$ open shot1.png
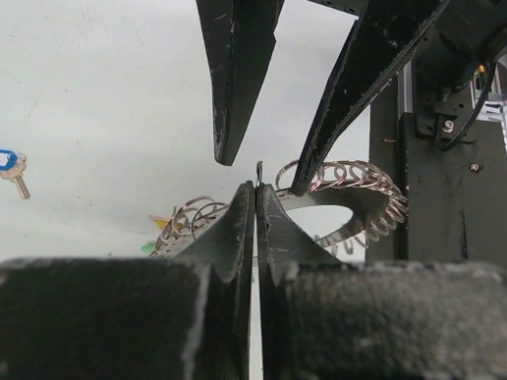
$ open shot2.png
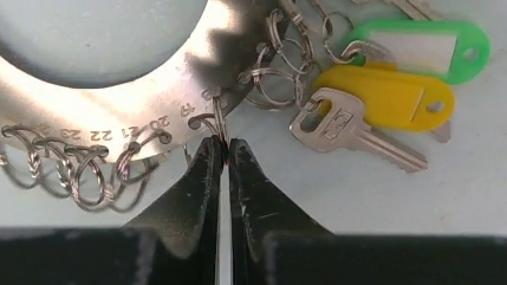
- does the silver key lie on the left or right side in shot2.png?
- Right.
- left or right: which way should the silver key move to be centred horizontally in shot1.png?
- Right.
